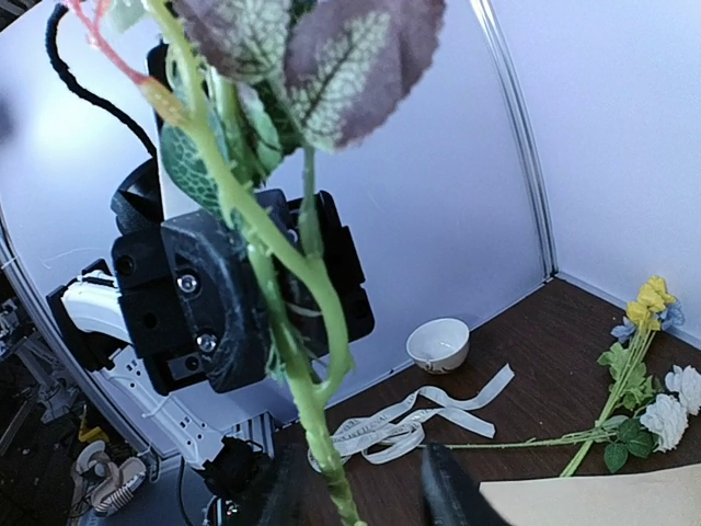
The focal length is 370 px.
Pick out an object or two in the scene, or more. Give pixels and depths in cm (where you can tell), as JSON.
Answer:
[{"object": "ribbon", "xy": [422, 421], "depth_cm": 56.3}, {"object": "green stem", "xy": [312, 438]}, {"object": "white bowl", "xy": [438, 342], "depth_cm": 69.3}]

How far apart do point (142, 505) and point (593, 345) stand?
910 millimetres

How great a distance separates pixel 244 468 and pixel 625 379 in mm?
575

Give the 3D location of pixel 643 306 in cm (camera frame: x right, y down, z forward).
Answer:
(47.7, 7.6, 48.6)

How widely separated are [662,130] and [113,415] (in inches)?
42.70

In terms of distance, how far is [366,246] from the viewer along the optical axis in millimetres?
675

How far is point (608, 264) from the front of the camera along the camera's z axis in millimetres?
628

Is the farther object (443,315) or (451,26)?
(443,315)

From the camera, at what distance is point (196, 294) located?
4.79 inches

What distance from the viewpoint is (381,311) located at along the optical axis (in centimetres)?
72.6

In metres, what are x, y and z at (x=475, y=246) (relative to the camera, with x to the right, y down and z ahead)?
(0.251, -0.031, 0.751)

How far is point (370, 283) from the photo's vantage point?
0.70 m

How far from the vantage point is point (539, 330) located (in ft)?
2.12

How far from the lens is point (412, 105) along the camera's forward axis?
62.3 cm

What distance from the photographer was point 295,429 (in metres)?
0.66

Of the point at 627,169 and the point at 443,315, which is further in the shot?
the point at 443,315

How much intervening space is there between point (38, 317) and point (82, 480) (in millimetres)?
419
